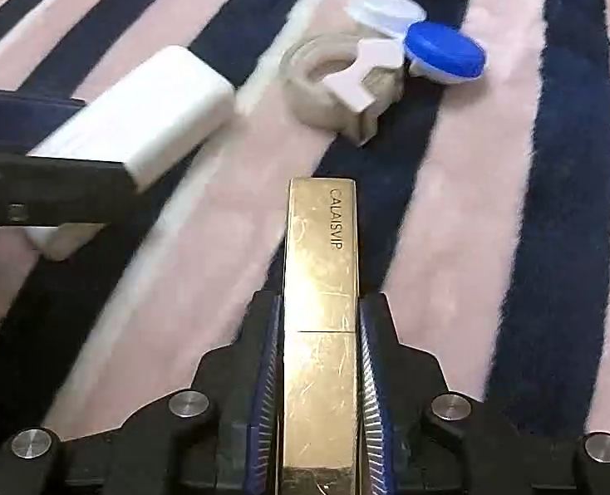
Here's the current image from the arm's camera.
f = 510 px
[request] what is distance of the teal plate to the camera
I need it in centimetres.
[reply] I'd need a view that shows the teal plate, and this one doesn't.
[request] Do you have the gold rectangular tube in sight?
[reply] yes
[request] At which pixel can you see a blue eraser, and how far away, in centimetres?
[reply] I can't answer that: there isn't a blue eraser in the photo.
